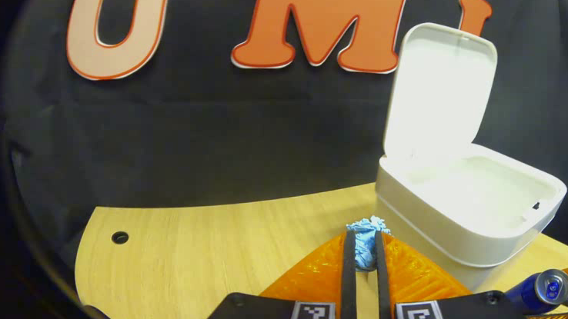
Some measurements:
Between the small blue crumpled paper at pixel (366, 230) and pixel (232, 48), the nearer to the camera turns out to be the small blue crumpled paper at pixel (366, 230).
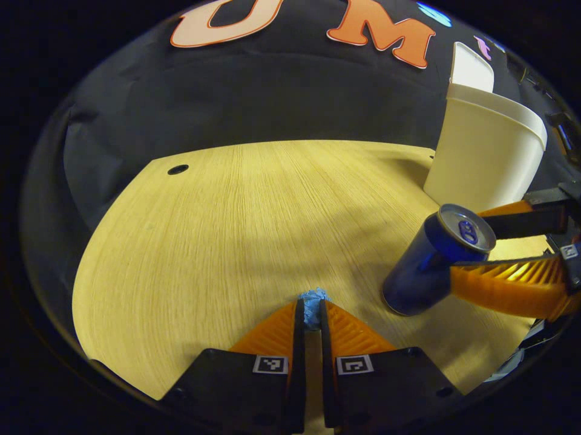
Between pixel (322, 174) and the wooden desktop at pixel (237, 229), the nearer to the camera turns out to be the wooden desktop at pixel (237, 229).
